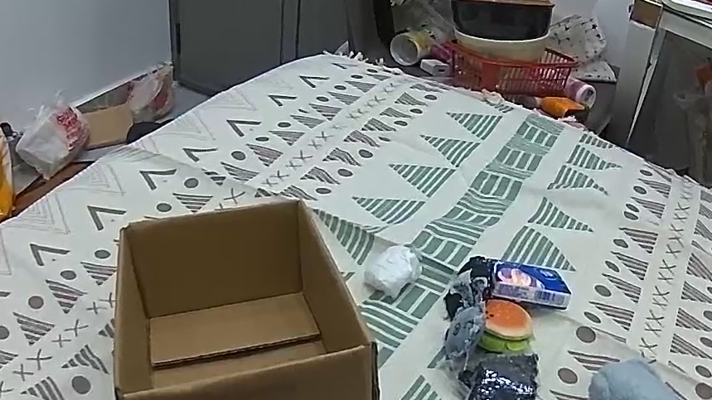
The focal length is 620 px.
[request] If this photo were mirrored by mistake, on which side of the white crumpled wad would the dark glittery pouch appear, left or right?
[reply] left
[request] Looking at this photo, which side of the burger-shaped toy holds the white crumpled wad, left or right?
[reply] left
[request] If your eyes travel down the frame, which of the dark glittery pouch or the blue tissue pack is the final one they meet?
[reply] the dark glittery pouch
